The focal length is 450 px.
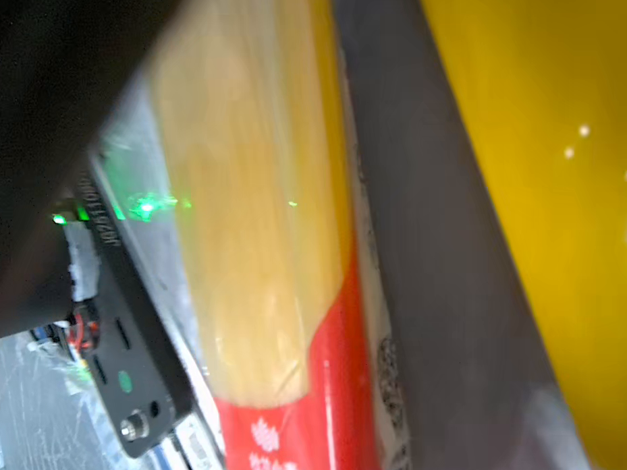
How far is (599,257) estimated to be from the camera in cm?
6.6

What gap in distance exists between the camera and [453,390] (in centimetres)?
10.9

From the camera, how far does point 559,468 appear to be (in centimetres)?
9.5

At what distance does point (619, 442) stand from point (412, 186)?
0.062 meters

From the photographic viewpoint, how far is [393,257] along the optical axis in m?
0.114

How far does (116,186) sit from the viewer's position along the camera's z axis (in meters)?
0.210

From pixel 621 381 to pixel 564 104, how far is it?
0.041 meters

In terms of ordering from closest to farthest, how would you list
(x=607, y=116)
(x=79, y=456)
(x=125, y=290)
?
1. (x=607, y=116)
2. (x=125, y=290)
3. (x=79, y=456)

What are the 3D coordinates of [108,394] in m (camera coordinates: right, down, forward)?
(-0.098, 0.073, 0.224)

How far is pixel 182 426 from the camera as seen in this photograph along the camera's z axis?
20.6 cm

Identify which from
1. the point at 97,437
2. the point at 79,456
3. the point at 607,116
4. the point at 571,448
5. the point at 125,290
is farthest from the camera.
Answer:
the point at 79,456

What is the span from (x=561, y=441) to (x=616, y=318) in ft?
0.139

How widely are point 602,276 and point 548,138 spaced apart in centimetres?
2.1

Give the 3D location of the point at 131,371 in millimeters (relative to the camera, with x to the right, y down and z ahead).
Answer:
(-79, 57, 204)

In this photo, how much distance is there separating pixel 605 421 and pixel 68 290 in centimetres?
21.0

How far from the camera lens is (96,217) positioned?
0.696 feet

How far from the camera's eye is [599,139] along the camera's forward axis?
0.062m

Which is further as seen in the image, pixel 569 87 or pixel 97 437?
pixel 97 437

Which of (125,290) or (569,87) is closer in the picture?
(569,87)

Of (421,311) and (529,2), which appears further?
(421,311)

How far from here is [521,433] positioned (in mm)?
100

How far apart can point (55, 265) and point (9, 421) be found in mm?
282

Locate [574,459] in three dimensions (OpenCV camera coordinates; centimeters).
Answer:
(5.7, 4.6, 9.2)
